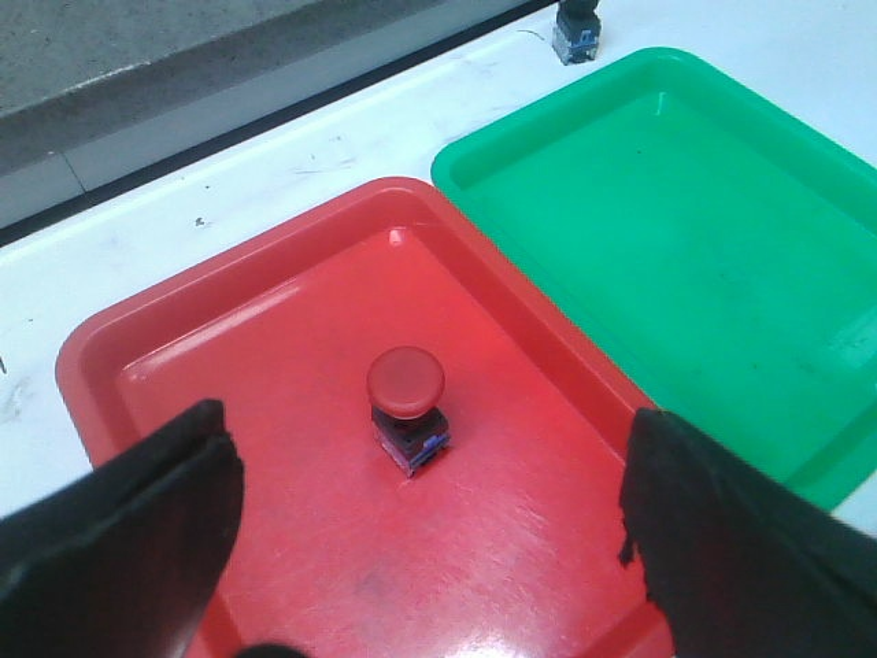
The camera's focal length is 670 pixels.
[request] Pick the green tray at (695, 226) as your reference: is the red tray at (483, 555) to the left or to the right in the frame?
[reply] left
[request] The green tray at (695, 226) is the target. Which way does the dark red cap at (406, 377) have to move in the image to reach it, right or left?
[reply] right
[request] Is a gripper opening of 0.8 inches wide enough to fit around the dark red cap at (406, 377)?
[reply] no
